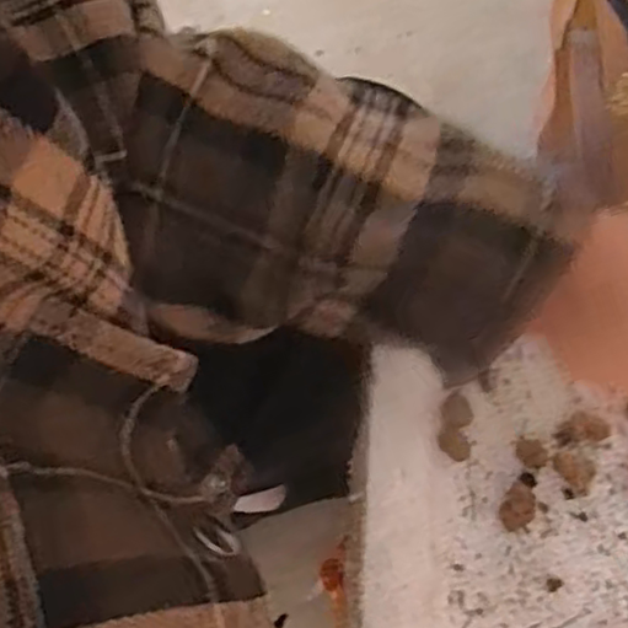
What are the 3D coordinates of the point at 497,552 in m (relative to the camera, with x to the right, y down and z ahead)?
(0.083, 0.108, 0.355)

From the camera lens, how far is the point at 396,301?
27.4cm

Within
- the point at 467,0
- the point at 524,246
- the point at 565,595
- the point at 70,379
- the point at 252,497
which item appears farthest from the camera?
the point at 467,0

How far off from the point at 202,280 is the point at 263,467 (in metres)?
0.37

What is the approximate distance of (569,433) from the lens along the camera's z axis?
1.219 ft

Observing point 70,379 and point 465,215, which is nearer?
point 70,379

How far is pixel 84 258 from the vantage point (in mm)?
172

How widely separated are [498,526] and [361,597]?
0.258 feet

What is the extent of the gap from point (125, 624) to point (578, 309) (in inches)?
6.61

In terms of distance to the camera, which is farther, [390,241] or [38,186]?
[390,241]

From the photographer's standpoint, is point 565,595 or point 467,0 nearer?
point 565,595

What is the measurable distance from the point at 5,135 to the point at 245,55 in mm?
141

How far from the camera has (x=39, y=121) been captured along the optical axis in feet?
0.50

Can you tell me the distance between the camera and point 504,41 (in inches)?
39.69

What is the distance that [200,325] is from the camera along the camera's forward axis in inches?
11.16

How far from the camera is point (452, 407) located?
0.38m

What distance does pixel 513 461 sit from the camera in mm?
370

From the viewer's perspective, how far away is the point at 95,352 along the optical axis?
0.607 ft

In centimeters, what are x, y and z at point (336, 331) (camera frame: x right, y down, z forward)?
(0.9, 0.7, 30.9)

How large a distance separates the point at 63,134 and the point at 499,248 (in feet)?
0.46

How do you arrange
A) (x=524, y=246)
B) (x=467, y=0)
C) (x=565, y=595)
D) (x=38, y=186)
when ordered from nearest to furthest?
(x=38, y=186) < (x=524, y=246) < (x=565, y=595) < (x=467, y=0)

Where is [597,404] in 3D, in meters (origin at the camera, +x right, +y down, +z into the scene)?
(0.138, 0.044, 0.376)

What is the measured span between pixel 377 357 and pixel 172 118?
5.94 inches
